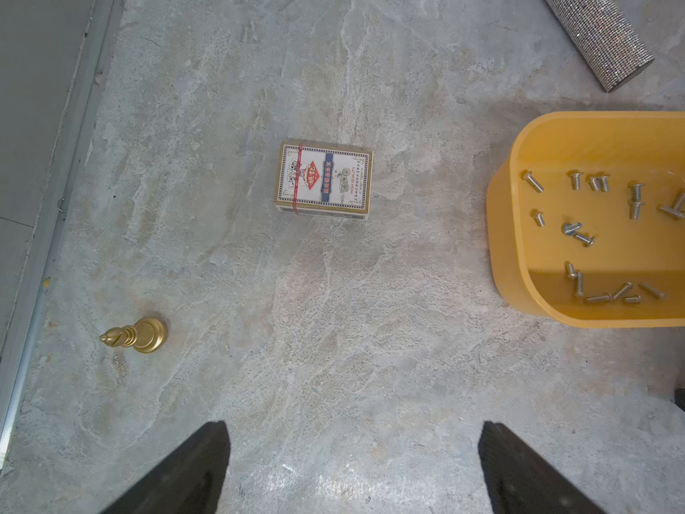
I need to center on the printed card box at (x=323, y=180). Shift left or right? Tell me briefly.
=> Confirmed: left.
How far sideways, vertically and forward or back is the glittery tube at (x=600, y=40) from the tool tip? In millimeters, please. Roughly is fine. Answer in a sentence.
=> The fingertips need to go 244 millimeters right, 149 millimeters up and 290 millimeters forward.
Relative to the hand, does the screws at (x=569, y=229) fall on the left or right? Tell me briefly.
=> Right, judging by the image.
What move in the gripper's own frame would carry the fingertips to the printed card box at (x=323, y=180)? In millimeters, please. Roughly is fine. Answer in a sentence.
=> Measured from the fingertips in the gripper's own frame, the printed card box at (x=323, y=180) lies 30 millimeters left, 37 millimeters up and 208 millimeters forward.
